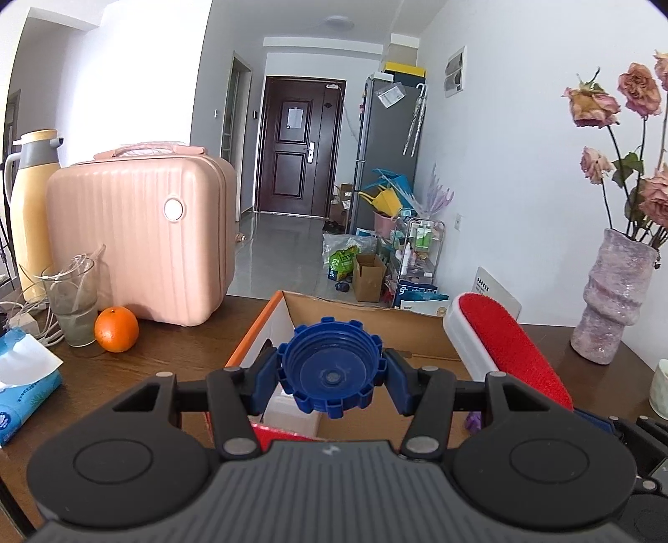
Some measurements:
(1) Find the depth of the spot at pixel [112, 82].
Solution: 1.92 m
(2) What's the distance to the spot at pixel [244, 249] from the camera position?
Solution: 3.10 m
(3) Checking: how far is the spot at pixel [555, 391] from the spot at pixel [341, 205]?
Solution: 4.02 m
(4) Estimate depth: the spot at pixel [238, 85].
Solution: 3.27 m
